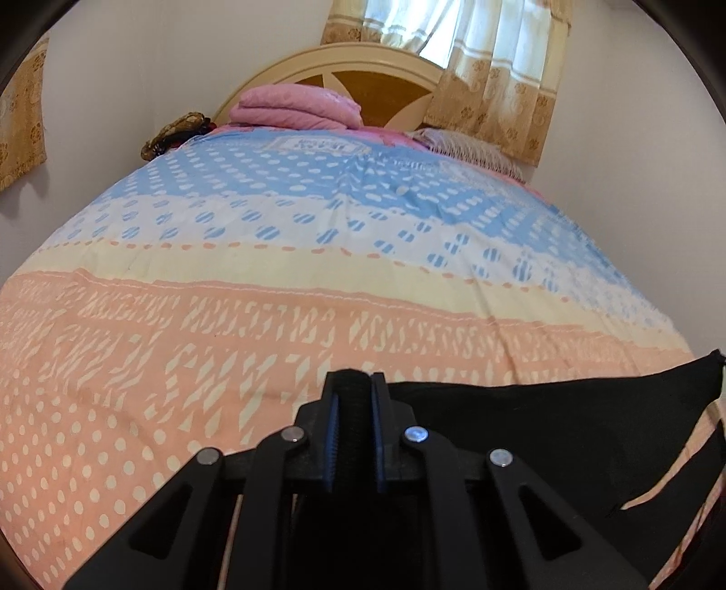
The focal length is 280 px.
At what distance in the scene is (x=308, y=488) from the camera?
0.06 meters

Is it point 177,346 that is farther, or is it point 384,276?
point 384,276

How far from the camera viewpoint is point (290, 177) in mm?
497

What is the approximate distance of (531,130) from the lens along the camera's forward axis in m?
1.27

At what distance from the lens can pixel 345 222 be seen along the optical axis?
0.37 meters

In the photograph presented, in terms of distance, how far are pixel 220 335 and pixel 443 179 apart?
730 millimetres

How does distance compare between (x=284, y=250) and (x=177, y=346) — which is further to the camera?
(x=284, y=250)

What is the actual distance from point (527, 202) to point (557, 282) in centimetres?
63.6

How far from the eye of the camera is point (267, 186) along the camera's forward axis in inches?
17.50

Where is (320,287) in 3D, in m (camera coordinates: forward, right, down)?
(0.268, -0.033, -0.022)

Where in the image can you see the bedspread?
[318,282]

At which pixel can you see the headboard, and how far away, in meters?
[363,86], 1.183 meters

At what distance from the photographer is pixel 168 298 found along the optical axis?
0.733 feet

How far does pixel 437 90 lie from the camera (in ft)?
3.79

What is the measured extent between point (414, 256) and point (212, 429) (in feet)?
0.96

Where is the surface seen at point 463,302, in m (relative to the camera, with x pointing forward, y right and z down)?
(0.297, 0.123, -0.009)

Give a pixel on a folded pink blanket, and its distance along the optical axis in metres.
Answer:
(296,104), 0.937 metres

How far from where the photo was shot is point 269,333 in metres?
0.22

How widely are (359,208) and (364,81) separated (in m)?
1.34
